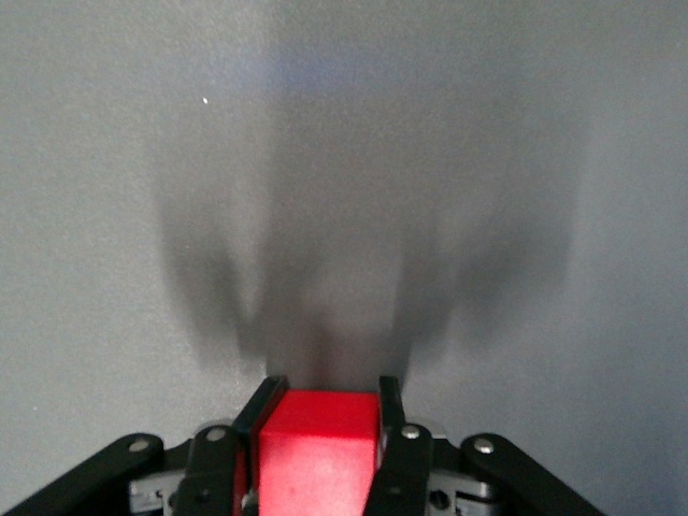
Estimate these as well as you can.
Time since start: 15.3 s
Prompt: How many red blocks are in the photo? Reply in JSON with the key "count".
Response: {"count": 1}

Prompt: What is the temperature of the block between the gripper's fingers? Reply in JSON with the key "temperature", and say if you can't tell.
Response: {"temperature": "can't tell from the photo"}

Prompt: Please report the distance between the lens and the spot at column 125, row 430. Say it as you would aloud.
Response: One hundred fifty-five millimetres

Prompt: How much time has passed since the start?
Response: 15.3 s have passed since the start.

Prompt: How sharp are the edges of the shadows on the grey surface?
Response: Soft and blurry

Prompt: How far from the camera would you say the red cube near column 319, row 455 is? Say it as you would aloud.
Response: One hundred twenty-seven millimetres

